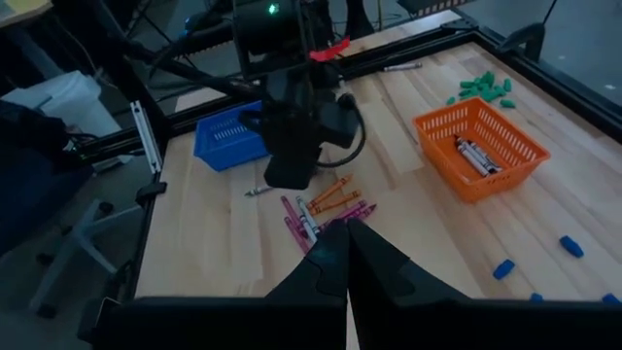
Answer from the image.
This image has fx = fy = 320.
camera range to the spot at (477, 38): 681 millimetres
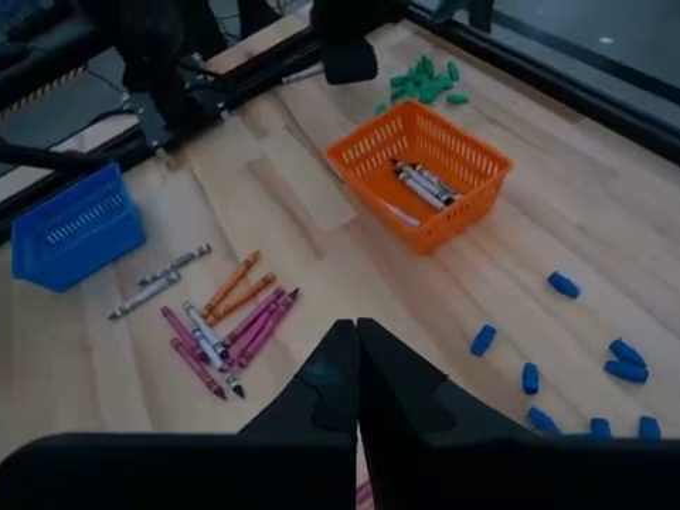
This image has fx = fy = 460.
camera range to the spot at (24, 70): 857 millimetres
